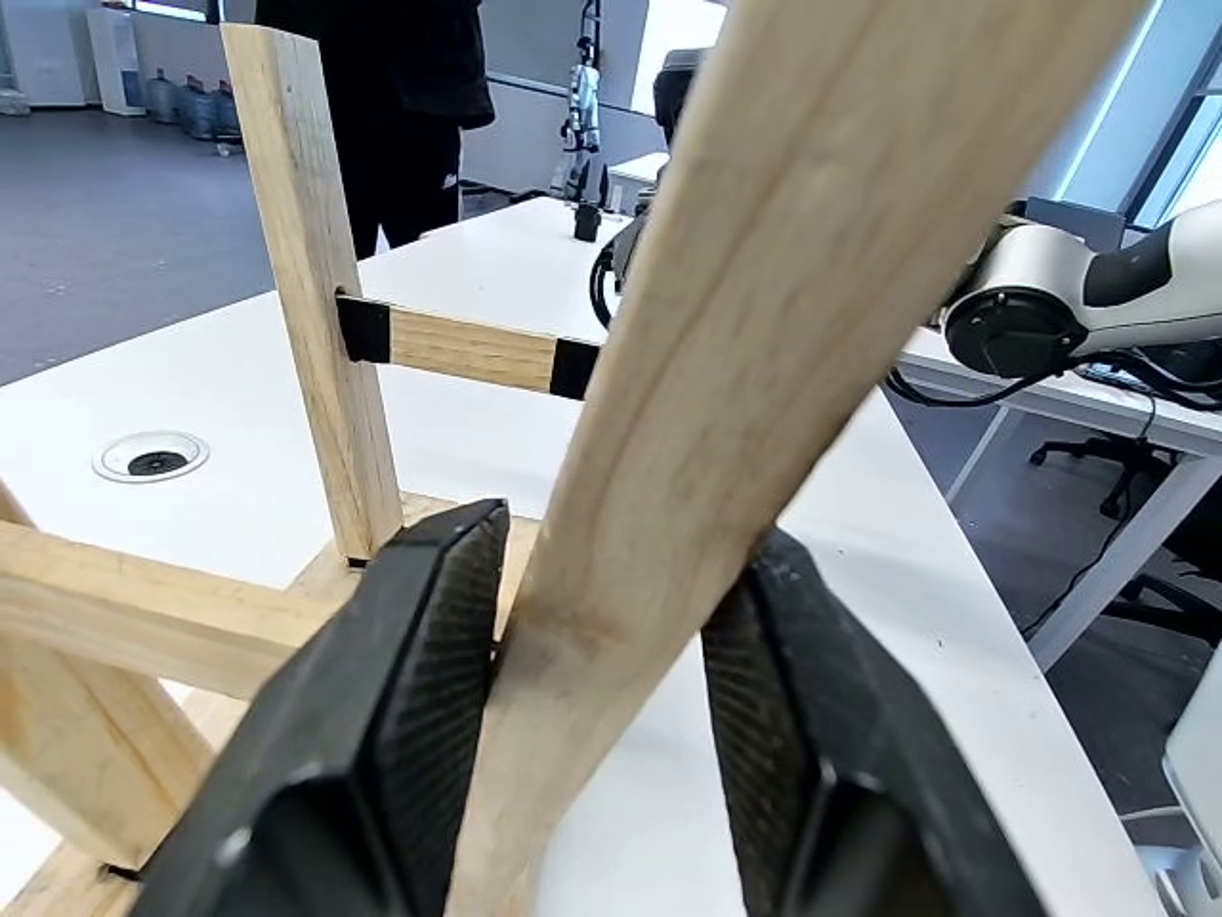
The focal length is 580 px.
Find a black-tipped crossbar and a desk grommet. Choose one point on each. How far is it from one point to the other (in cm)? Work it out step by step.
Black-tipped crossbar: at (466, 346), depth ≈ 21.4 cm
Desk grommet: at (151, 455), depth ≈ 35.9 cm
Difference across the image ≈ 23.3 cm
Depth difference = 35.9 − 21.4 = 14.5 cm
Straight-line distance = √(difference across the image² + depth difference²) = √(23.3² + 14.5²) = 27.4 cm
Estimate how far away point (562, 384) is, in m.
0.22
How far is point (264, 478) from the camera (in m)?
0.36
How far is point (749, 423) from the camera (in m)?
0.06
